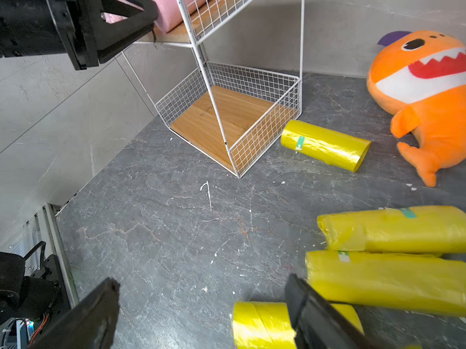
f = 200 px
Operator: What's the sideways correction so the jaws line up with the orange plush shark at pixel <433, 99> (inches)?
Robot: That's 12.4 inches to the right.
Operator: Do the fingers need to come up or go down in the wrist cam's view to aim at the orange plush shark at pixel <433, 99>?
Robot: Up, in the camera frame.
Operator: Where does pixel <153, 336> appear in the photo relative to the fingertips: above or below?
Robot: In the photo, pixel <153, 336> is below the fingertips.
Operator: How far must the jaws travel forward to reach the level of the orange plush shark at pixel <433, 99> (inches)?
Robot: About 9.0 inches.
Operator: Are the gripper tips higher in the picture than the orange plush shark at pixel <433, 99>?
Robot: No.
